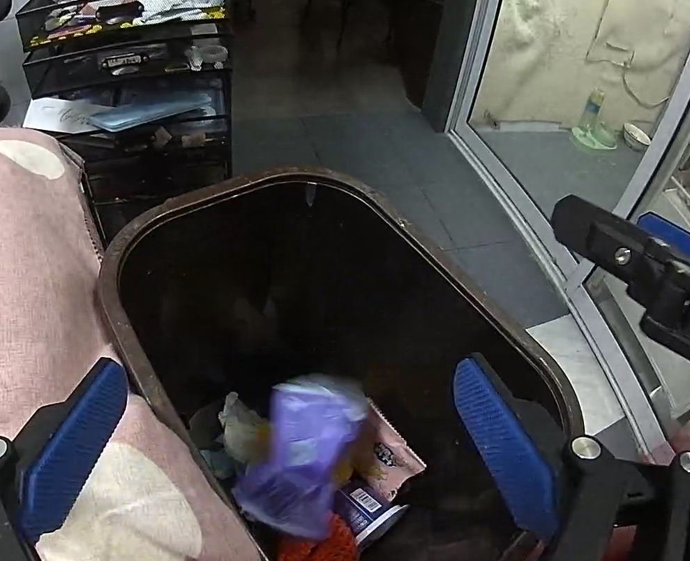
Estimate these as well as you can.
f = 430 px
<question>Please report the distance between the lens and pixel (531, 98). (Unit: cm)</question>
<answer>155.8 centimetres</answer>
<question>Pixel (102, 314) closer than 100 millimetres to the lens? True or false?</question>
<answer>False</answer>
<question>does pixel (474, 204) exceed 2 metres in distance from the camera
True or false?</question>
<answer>False</answer>
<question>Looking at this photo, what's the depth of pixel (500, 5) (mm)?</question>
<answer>1193 millimetres</answer>
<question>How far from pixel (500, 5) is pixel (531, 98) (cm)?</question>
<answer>47.2 centimetres</answer>
